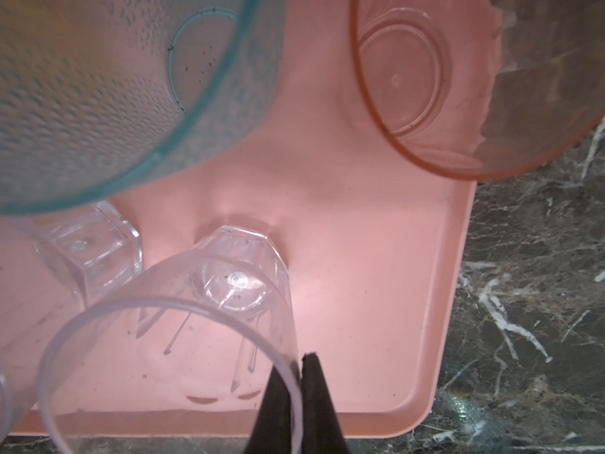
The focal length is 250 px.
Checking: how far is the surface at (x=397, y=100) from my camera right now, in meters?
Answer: 0.135 meters
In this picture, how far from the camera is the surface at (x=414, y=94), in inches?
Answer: 5.3 inches
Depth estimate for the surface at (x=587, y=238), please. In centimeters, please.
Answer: 16.5 centimeters
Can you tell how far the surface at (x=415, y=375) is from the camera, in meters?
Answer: 0.189 meters
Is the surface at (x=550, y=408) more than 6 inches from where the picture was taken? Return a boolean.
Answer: True
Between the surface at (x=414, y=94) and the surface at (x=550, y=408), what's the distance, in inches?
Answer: 10.0 inches
